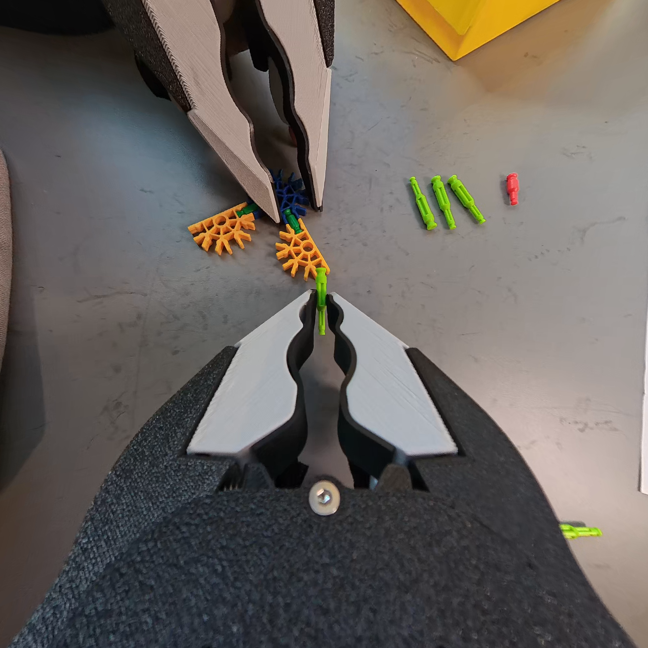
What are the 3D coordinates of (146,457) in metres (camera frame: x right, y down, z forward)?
(-0.041, 0.031, 0.062)

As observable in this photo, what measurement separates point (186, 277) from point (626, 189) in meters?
0.310

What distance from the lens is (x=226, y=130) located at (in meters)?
0.128

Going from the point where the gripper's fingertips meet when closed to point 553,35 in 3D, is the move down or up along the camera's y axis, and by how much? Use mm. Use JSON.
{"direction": "up", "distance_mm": 219}

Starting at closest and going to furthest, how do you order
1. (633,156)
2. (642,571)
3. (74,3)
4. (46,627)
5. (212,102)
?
(46,627) → (212,102) → (642,571) → (74,3) → (633,156)

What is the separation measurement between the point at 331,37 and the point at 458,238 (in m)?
0.126

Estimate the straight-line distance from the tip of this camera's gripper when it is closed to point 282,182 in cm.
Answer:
8.2

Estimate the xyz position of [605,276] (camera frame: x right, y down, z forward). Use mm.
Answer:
(189, -32, 182)

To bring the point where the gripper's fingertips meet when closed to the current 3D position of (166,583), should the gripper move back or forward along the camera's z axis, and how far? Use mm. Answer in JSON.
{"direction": "back", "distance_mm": 111}

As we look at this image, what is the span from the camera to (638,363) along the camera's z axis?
0.564 feet

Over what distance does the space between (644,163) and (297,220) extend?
26.4cm

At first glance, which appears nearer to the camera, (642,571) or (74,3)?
(642,571)

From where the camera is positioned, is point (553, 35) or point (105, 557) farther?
point (553, 35)

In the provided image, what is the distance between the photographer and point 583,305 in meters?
0.177

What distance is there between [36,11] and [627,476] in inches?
18.02

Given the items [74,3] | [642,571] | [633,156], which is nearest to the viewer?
[642,571]

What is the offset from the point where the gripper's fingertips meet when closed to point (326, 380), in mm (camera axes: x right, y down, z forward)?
(1, 46, 2)

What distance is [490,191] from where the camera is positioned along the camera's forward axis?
18.7cm

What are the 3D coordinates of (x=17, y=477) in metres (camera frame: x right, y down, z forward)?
(-0.149, 0.074, 0.132)

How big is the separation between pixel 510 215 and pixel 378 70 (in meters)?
0.142

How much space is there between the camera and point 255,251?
0.165 metres

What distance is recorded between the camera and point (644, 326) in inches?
6.98

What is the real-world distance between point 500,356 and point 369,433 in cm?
13.7

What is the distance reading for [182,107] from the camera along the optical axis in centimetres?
12.0

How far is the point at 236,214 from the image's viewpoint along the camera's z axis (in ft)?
0.535

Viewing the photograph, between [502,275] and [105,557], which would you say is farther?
[502,275]

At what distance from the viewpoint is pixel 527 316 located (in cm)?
17.2
